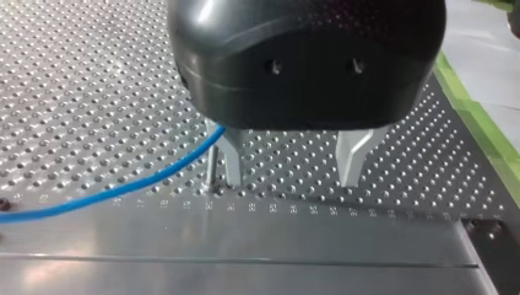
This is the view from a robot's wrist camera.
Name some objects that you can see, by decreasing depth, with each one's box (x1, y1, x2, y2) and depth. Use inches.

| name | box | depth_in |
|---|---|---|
| green tape | [434, 53, 520, 206] | 18.3 |
| blue cable | [0, 127, 226, 224] | 11.6 |

